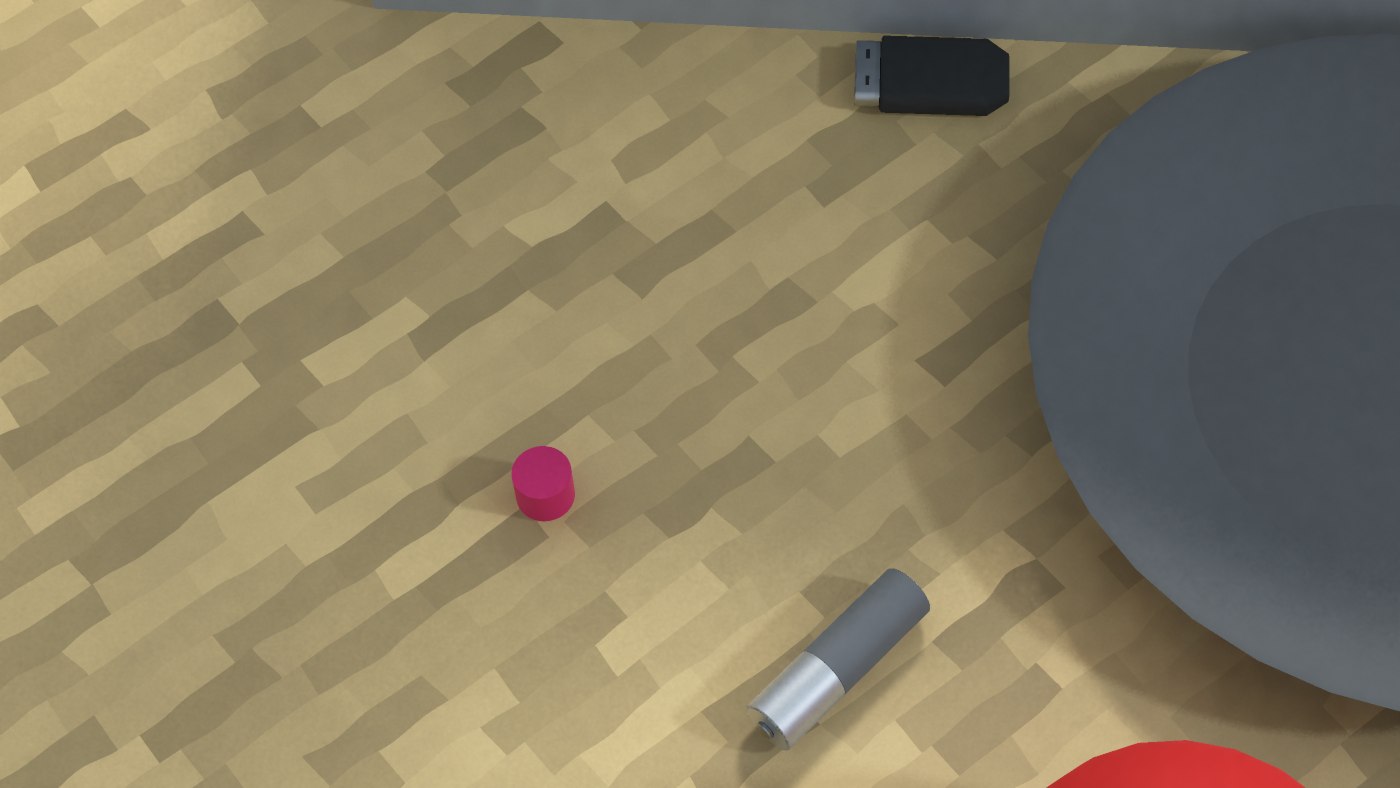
Please tell me the depth of the cap at pixel column 543, row 483 as seen from the camera. In centimetres, please. Format: JSON
Answer: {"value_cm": 54.7}
how far away is pixel column 1195, row 346 from the camera in this shot
In centimetres, please. Format: JSON
Answer: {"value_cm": 57.3}
Do you think the battery at pixel column 838, row 659 or the plug at pixel column 931, row 75 is closer to the camera? Format: JSON
Answer: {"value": "battery"}
what is distance of pixel column 657, row 194 to the camera
In centimetres, please. Format: JSON
Answer: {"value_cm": 60.7}
From the camera, how far is pixel column 1209, row 351? In centimetres, please. Format: JSON
Answer: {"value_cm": 57.2}
What is the distance between the camera and pixel column 1365, row 202? In centimetres, please. Format: JSON
Answer: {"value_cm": 59.4}
Along the viewing direction, how far away is pixel column 1372, row 530? In centimetres, please. Format: JSON
Answer: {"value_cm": 54.5}
How far away does pixel column 602, row 280 sit from the point where this was shot? In centimetres, please. Format: JSON
Answer: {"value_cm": 59.3}
